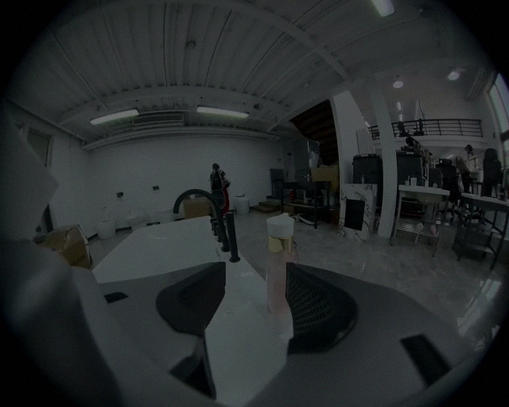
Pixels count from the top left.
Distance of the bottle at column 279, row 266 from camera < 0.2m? yes
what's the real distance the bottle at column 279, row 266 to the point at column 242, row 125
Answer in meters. approximately 4.29m
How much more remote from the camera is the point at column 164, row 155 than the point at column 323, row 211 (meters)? approximately 0.38m
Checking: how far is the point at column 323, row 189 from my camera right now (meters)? approximately 2.29m
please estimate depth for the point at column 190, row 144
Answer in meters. approximately 3.08m
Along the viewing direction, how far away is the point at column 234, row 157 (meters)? approximately 3.73m
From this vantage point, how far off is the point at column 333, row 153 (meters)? approximately 3.32m
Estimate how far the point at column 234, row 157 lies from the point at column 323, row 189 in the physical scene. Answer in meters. approximately 2.85m
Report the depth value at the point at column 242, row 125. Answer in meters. approximately 3.48m
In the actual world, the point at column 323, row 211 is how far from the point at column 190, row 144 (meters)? approximately 3.98m
